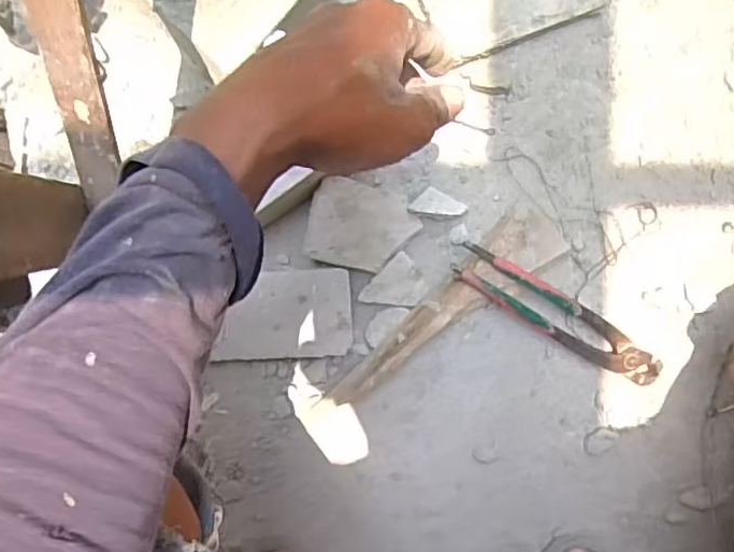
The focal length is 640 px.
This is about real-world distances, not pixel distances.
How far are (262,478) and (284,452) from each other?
1.20 inches

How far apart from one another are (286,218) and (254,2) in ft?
0.59

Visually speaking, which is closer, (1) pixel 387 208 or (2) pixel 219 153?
(2) pixel 219 153

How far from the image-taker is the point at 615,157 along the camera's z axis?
23.43 inches

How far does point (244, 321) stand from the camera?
21.96 inches

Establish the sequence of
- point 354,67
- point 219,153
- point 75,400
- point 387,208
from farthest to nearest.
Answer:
point 387,208, point 354,67, point 219,153, point 75,400

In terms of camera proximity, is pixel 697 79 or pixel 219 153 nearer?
pixel 219 153

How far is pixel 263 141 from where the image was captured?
240mm

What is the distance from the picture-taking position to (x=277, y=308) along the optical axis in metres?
0.56

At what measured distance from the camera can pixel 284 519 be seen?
0.59 m

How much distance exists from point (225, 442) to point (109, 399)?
0.39 m

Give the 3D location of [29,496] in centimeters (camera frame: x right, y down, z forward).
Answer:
(-10.5, 6.9, 20.1)

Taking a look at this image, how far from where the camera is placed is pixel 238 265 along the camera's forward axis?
0.821 feet

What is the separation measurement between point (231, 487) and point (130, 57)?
1.312 ft

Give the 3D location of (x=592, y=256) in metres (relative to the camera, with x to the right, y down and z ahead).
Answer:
(0.209, -0.018, 0.592)

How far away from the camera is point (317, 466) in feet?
1.92

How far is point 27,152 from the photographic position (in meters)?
0.59

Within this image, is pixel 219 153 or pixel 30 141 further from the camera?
pixel 30 141

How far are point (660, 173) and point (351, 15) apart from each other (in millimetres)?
421

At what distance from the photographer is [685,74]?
595 mm

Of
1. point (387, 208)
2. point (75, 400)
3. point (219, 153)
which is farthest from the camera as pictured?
point (387, 208)

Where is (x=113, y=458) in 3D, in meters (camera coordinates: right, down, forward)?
(-0.085, 0.062, 0.217)

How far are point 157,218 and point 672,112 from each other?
531 mm
